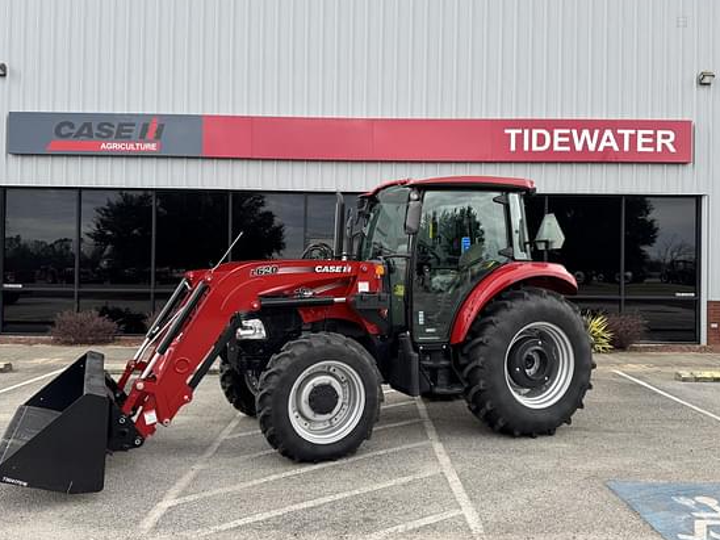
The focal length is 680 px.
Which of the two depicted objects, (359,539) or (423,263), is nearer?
(359,539)

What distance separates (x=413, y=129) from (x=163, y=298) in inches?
232

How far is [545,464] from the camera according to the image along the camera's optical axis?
5.52 metres

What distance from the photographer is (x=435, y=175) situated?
42.4ft

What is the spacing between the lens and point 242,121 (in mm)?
12961

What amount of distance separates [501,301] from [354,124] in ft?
24.6

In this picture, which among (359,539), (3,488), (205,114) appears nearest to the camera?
(359,539)

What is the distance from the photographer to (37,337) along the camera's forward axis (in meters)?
13.3

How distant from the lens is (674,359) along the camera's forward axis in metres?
11.6

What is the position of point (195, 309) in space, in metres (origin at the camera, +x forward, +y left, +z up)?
(5.71, 1.39, -0.33)

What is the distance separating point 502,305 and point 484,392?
2.72 ft

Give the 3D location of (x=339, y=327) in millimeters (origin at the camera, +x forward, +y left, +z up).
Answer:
(6227, 187, -531)

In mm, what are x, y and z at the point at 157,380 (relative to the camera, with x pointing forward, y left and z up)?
(5190, 1551, -843)

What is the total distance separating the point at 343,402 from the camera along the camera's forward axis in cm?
555

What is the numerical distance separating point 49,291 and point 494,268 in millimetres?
10090

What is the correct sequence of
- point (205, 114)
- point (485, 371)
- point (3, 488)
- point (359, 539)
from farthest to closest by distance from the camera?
point (205, 114) > point (485, 371) > point (3, 488) > point (359, 539)

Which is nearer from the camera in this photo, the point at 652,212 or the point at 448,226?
the point at 448,226

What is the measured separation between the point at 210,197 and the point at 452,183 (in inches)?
315

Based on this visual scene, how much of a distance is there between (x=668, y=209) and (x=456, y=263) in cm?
870

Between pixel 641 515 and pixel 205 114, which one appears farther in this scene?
pixel 205 114

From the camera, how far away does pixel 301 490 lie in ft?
16.0

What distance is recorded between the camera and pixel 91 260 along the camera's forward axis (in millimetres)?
13356

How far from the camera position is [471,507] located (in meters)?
4.56
